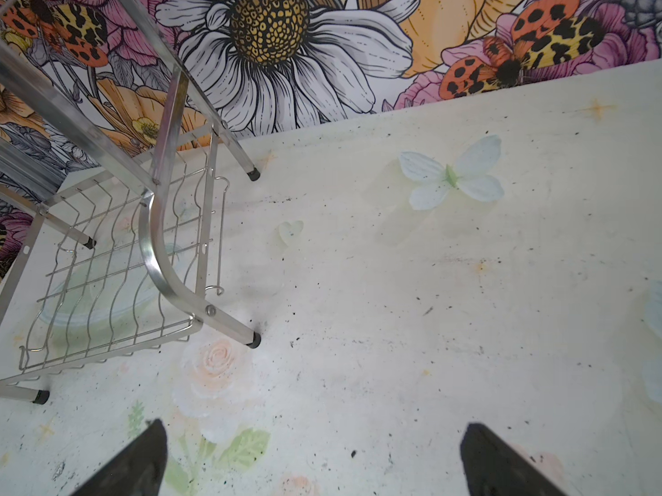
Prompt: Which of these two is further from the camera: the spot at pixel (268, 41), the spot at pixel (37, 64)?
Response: The spot at pixel (37, 64) sits farther back.

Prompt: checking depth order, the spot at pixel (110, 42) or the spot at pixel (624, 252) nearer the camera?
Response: Closer: the spot at pixel (624, 252)

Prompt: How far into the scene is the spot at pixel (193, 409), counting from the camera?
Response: I'd say 29.3 centimeters.

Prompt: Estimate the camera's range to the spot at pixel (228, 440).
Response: I'd say 26.8 centimeters.

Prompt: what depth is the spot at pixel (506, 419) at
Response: Estimated at 22.0 centimeters.

